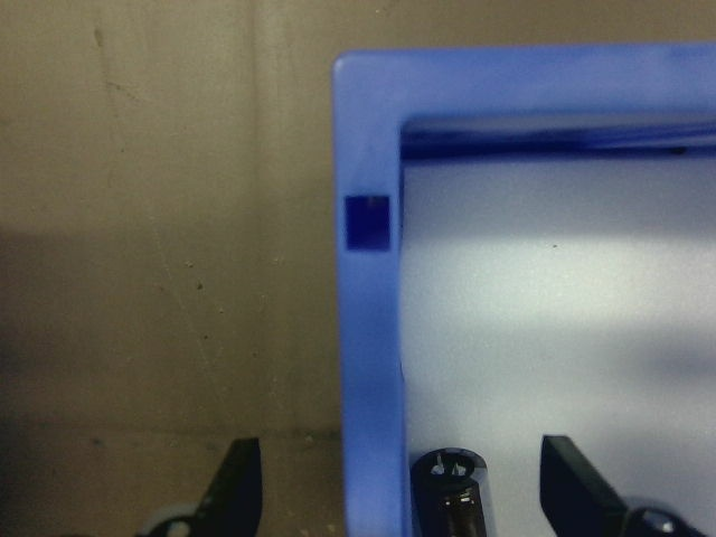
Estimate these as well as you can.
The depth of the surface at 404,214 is 22.4 centimeters.
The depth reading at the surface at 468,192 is 21.9 centimeters.
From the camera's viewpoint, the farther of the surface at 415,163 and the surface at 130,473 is the surface at 130,473.
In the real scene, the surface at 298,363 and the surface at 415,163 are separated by 10.6 centimeters, point to point.
